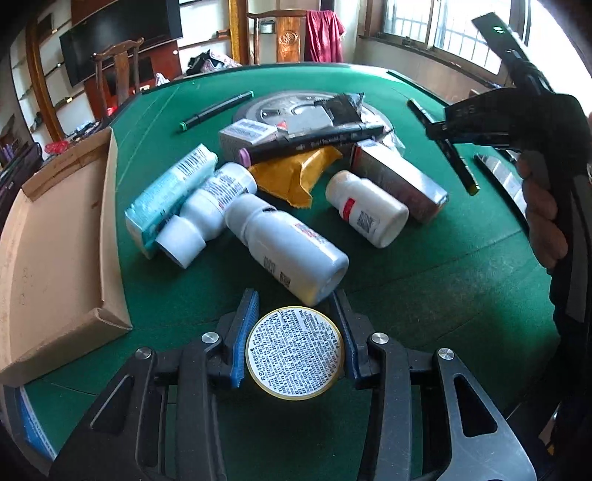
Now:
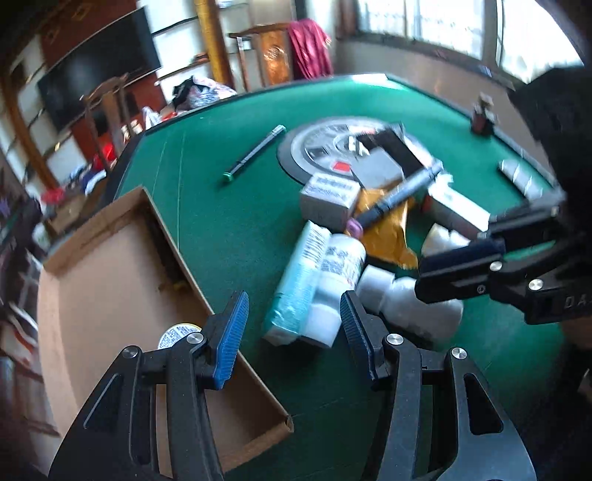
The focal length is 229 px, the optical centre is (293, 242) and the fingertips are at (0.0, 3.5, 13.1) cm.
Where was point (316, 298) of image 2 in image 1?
[181, 211]
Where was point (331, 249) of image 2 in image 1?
[217, 173]
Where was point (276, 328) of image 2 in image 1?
[127, 219]
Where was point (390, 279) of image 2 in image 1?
[260, 207]
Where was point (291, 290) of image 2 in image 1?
[152, 190]
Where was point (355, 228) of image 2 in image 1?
[242, 155]
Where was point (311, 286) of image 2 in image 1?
[173, 193]
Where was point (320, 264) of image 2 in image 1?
[192, 179]
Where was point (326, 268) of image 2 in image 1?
[204, 187]
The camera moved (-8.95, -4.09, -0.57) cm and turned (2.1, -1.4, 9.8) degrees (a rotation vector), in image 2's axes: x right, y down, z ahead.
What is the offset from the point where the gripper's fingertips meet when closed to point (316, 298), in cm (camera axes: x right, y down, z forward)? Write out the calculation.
Match in image 1: (181, 211)
Lens distortion: too large to triangulate
Estimated depth ≈ 14.7 cm
Right of the camera = (x - centre x) × depth / focal length = (316 - 293) × 14.7 / 229 = 1.5 cm
Down from the camera = (y - centre y) × depth / focal length = (298 - 242) × 14.7 / 229 = 3.6 cm
From the fingertips = (right, down, depth) - fingertips = (1.5, 3.6, 14.7) - (0.0, 3.5, 13.1) = (1.5, 0.1, 1.6) cm
Is that point where the fingertips would close? no
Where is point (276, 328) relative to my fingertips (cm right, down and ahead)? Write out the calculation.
Match in image 1: (127, 219)
Lens distortion: too large to triangulate
Estimated depth ≈ 12.1 cm
Right of the camera ≈ -1.0 cm
Down from the camera ≈ 4.7 cm
From the fingertips = (right, down, depth) - fingertips = (-1.0, 4.7, 12.1) - (0.0, 3.5, 13.1) = (-1.0, 1.2, -1.0) cm
Is that point where the fingertips would close? yes
